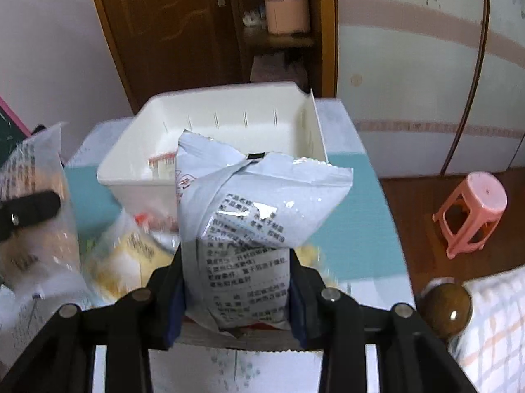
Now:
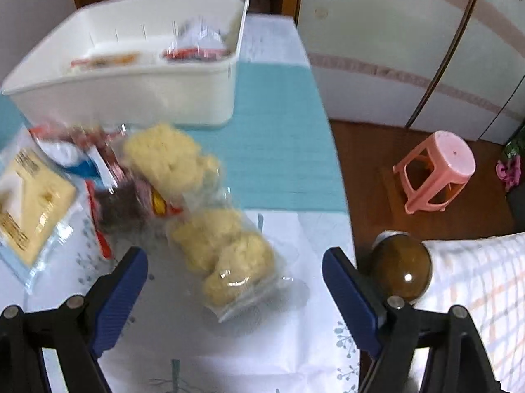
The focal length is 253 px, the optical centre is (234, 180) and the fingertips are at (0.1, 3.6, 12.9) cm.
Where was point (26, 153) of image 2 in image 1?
[137, 239]
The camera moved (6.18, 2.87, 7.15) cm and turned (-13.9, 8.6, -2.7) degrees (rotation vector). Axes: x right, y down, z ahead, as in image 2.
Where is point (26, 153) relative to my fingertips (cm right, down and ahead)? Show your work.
Match in image 1: (137, 239)
Lens distortion: too large to triangulate
Depth ≈ 19.6 cm
Right of the camera ≈ -21.8 cm
Down from the camera ≈ -2.8 cm
From the fingertips = (right, down, depth) − fingertips = (-21.8, -2.8, 19.6) − (0.1, 3.6, 12.9) = (-21.9, -6.4, 6.7) cm
Would closing now pinch that exact spot? no
